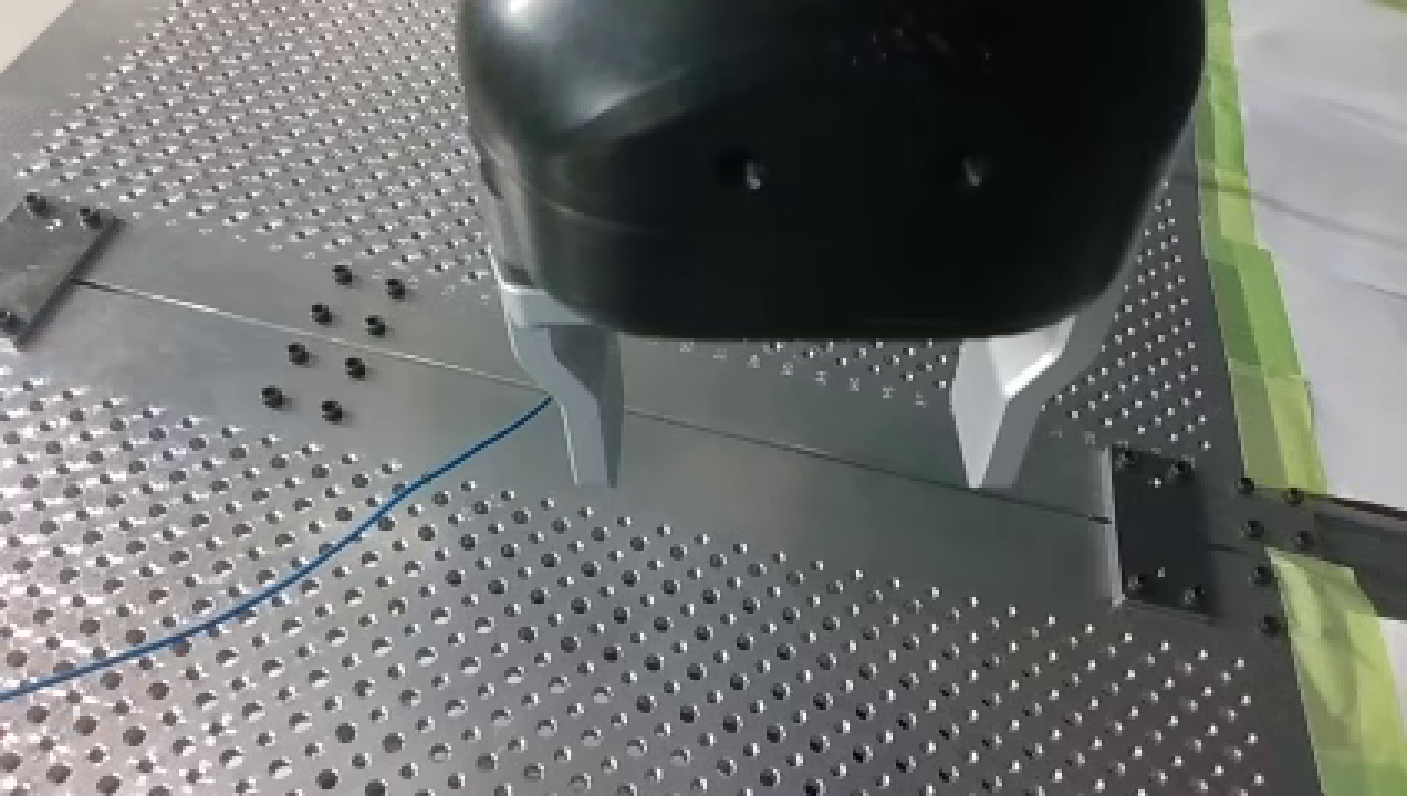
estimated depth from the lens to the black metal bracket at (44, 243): 54.4 centimeters.
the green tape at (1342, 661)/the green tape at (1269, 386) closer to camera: The green tape at (1342, 661).
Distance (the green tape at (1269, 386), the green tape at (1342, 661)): 18.9 centimeters.
